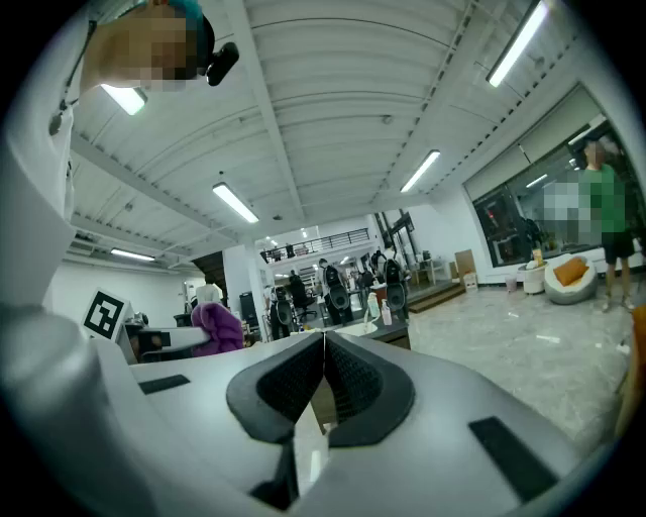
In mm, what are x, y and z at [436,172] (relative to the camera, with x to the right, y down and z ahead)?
(2600, -1980, 2795)

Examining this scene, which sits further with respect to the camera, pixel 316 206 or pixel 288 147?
pixel 316 206

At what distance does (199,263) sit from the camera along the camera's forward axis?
13.194ft

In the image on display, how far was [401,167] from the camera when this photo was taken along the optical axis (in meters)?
2.459

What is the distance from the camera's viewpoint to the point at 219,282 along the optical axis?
4418 millimetres

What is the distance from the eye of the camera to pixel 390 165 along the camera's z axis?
241.1 centimetres

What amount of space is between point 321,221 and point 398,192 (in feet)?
7.007

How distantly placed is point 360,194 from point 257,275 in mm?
3070

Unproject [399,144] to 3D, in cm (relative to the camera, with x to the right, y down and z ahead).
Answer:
(117.0, -176.1, 192.6)

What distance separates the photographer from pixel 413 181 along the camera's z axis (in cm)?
243.8

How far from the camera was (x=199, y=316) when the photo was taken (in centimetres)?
17.8

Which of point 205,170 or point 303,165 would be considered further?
point 303,165

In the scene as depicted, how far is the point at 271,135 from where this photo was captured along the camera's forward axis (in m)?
1.269

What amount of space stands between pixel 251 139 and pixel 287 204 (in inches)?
64.64

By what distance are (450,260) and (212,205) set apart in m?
5.855

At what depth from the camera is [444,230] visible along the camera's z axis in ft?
12.095

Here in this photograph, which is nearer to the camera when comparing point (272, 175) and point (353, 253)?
point (272, 175)
